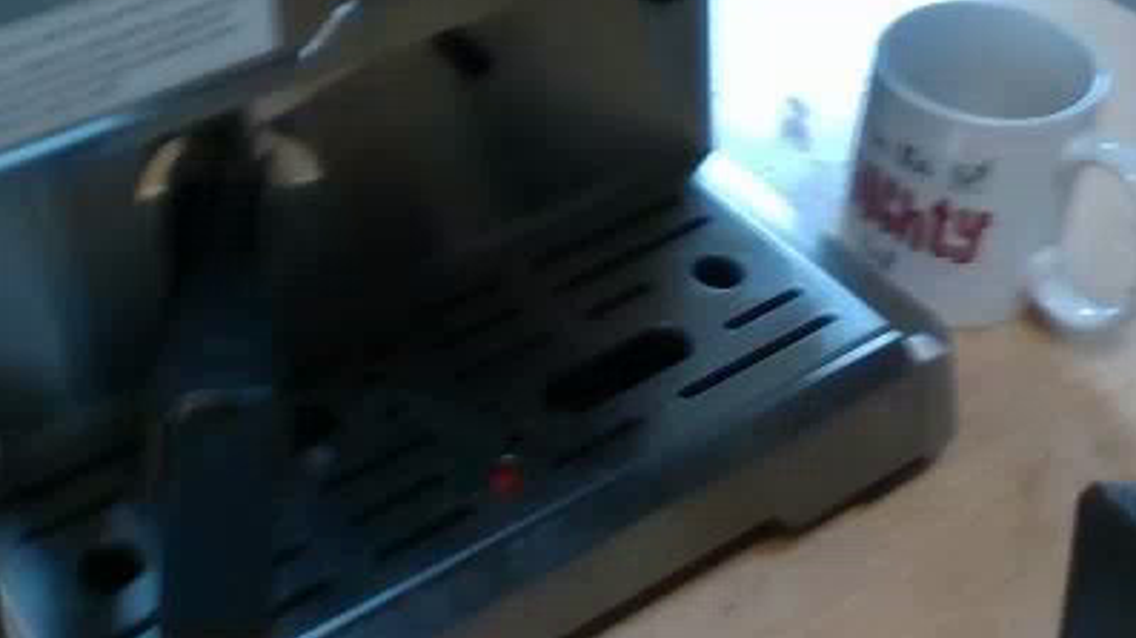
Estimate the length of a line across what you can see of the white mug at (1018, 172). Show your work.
Real span ~ 11.2 cm
Edge pixels: (997, 322), (1040, 19)
Span in pixels = sqrt((1040 - 997)**2 + (322 - 19)**2) = 306 px
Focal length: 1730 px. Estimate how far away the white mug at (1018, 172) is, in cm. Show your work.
Distance = focal length * real span / span in pixels = 1730 * 11.2 / 306 = 63.3 cm
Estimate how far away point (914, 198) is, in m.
0.61
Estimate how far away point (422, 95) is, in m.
0.53
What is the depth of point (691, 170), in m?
0.63
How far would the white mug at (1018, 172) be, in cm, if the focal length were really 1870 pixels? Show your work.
Distance = focal length * real span / span in pixels = 1870 * 11.2 / 306 = 68.4 cm
